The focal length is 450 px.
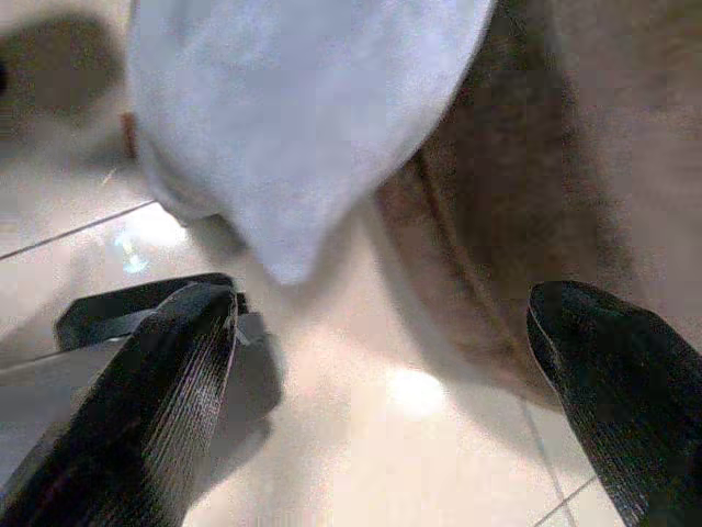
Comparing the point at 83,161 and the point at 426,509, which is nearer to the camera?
the point at 83,161

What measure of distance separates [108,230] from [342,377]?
0.975 ft

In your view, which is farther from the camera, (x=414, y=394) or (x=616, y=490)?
(x=414, y=394)

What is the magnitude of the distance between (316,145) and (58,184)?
398mm

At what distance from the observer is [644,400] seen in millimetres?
66

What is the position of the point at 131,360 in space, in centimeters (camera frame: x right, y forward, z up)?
(-3.3, 6.7, -1.5)

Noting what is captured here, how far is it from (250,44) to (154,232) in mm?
365

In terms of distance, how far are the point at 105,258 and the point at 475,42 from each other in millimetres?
401

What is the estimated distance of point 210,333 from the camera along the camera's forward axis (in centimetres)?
8.3

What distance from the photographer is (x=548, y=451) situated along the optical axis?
0.614 metres

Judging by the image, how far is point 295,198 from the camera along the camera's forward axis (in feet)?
0.463

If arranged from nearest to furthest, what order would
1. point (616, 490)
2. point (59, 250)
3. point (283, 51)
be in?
point (616, 490), point (283, 51), point (59, 250)

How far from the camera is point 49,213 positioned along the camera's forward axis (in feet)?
1.399

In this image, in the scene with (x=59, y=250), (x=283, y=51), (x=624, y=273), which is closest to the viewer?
(x=283, y=51)

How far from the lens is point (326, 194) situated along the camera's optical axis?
5.70 inches

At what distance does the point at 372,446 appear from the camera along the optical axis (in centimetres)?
52.8

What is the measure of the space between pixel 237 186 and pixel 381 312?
0.419m

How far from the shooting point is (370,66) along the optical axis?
14.4 cm

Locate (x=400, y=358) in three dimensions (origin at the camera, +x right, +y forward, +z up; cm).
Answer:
(6.2, 55.0, -12.2)

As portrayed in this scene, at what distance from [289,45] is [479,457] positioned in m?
0.577

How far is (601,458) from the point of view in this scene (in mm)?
79

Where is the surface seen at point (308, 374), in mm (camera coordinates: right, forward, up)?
(-47, 507, -132)

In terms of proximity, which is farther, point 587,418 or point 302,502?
point 302,502
